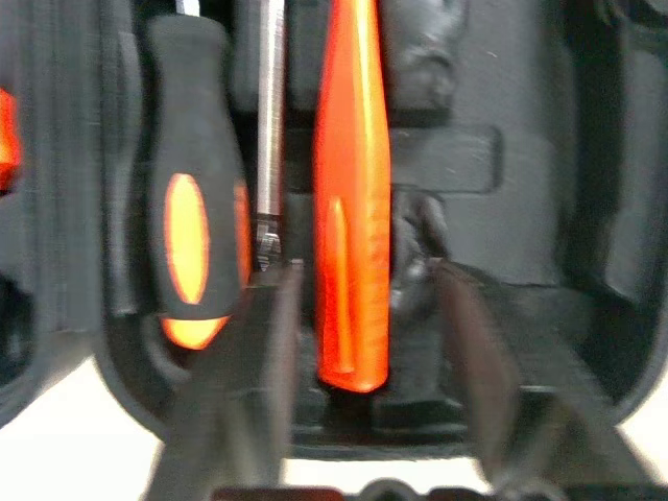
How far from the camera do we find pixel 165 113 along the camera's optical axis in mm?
103

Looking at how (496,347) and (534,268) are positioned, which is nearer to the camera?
(496,347)

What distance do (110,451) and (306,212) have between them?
0.319 ft

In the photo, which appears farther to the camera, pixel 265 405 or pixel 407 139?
pixel 407 139

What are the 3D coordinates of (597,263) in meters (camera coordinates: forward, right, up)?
(0.102, 0.067, -0.002)

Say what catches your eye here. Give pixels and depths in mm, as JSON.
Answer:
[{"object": "all-red screwdriver", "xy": [354, 188], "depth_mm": 100}]

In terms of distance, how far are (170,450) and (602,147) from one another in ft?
0.386

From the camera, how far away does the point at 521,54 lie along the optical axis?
11.6 centimetres

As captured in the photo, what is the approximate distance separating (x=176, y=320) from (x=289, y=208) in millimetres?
42

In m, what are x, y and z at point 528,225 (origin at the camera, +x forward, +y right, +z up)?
(0.119, 0.057, 0.008)

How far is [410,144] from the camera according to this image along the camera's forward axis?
118 mm

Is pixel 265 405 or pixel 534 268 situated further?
pixel 534 268

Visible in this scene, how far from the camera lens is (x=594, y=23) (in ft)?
0.334

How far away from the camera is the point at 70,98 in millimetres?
99

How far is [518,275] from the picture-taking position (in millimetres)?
120

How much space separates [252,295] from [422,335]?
46mm

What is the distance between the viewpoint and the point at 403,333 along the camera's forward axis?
0.110m

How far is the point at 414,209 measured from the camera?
0.360 feet
